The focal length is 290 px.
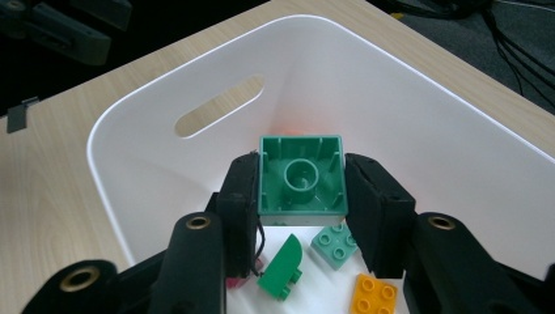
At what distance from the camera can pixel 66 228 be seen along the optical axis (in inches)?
11.28

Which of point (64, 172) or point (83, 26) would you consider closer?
point (83, 26)

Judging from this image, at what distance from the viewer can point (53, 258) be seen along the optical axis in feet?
0.889

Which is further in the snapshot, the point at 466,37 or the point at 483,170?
the point at 466,37

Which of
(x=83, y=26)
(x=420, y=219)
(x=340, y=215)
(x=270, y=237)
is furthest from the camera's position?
(x=270, y=237)

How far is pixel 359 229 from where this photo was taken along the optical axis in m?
0.084

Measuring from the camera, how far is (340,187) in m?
0.094

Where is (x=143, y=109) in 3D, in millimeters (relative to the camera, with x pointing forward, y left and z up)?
(183, 87, 31)

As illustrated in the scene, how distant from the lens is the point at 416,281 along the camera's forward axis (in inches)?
2.63

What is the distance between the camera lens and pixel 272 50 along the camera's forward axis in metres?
0.220

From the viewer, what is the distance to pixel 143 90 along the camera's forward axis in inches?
6.92

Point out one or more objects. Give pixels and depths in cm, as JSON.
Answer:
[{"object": "green square plastic brick", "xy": [301, 175], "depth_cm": 10.3}, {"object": "light green square brick", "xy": [334, 249], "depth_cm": 23.6}, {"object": "orange-yellow brick", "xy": [372, 292], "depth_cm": 22.9}]

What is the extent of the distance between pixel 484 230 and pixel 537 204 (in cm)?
4.5

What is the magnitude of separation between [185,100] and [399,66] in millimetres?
145

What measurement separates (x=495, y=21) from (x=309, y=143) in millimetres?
1807

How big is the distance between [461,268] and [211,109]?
1.113 feet

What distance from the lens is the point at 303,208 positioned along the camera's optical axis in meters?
0.099

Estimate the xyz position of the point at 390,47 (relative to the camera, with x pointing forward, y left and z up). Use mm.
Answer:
(405, -162, 156)
